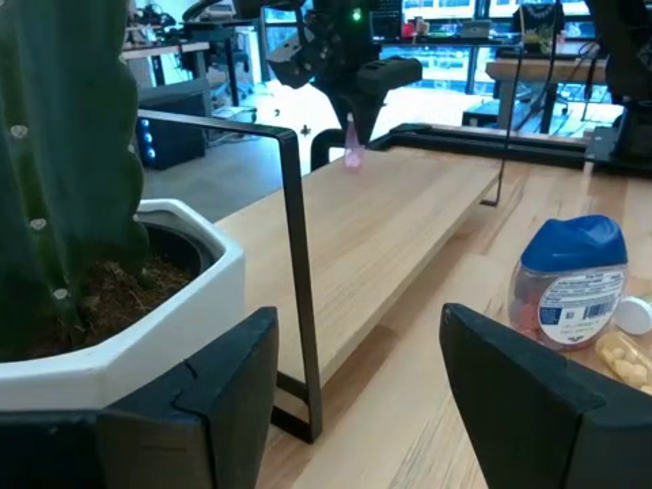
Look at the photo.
Query: Relative to my fingertips, how far to the side is the green cactus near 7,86?
Result: left by 8.9 cm
Query: Next target the yellow bottle near 622,355: what gripper-frame move gets the fingertips there?
Result: right by 19.6 cm, down by 11.3 cm, forward by 15.7 cm
Query: In the gripper's frame of reference, is the green cactus up or down from the jaws' axis, and how much?
Result: up by 5.6 cm
